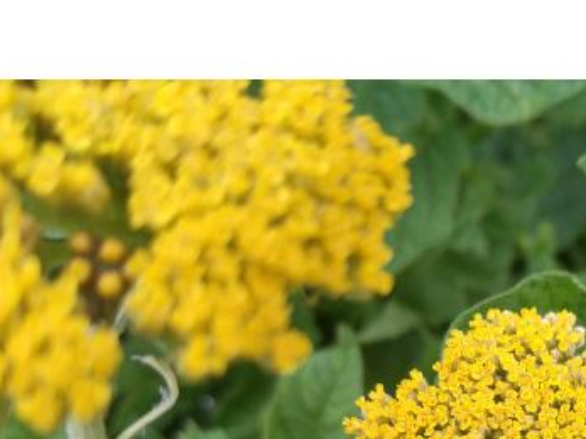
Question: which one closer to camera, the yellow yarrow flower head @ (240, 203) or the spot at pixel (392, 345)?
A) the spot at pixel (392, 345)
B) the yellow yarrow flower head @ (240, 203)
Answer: B)

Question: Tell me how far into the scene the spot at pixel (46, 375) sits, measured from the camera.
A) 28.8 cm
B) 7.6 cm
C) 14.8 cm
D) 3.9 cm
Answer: A)

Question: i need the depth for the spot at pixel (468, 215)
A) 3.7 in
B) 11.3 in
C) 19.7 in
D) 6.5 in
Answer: C)

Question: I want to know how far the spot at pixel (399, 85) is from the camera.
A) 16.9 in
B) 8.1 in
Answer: A)

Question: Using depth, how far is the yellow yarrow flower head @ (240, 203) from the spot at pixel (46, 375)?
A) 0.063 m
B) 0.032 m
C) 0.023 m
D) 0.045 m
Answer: D)

